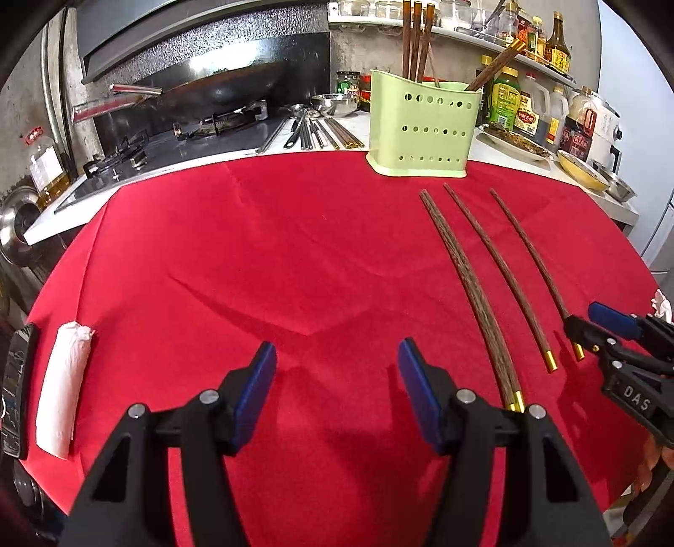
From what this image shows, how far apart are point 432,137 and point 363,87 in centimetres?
47.3

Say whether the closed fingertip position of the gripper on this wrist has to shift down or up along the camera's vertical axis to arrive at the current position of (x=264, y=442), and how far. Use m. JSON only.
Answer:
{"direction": "down", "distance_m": 0.050}

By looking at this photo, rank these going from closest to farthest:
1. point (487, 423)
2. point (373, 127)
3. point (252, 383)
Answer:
point (487, 423), point (252, 383), point (373, 127)

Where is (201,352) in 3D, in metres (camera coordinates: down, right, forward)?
(0.046, -0.090, 0.152)

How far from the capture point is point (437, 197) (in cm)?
27.6

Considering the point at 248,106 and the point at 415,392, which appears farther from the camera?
the point at 248,106

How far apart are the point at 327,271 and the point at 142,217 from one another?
0.277 metres

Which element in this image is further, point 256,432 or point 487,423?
point 256,432

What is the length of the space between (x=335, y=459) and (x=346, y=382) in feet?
0.149

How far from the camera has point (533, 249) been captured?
214 mm

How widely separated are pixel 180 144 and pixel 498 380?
2.348 feet

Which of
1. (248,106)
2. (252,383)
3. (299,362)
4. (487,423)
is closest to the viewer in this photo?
(487,423)

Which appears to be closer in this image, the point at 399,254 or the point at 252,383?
the point at 252,383

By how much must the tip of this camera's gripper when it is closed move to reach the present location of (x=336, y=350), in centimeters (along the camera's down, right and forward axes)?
(0.6, 0.0, 2.4)

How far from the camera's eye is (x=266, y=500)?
9.4 cm

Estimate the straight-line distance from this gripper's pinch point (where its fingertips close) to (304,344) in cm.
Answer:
3.3

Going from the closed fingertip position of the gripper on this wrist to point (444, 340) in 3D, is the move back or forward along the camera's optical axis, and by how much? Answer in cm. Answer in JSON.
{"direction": "forward", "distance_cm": 2.6}

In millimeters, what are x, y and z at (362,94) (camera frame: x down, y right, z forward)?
(-531, 75, 588)

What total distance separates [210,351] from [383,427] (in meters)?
0.116

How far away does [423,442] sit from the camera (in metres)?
0.115

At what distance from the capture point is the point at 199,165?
1.205ft

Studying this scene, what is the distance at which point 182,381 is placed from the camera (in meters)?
0.137

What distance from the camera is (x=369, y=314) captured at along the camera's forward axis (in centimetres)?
17.2

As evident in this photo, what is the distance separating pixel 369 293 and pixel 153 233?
254mm

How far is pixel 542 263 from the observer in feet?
0.658

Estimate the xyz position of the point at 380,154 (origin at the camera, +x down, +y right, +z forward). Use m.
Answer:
(-0.167, 0.057, 0.304)

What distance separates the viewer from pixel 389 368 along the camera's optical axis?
0.146 metres
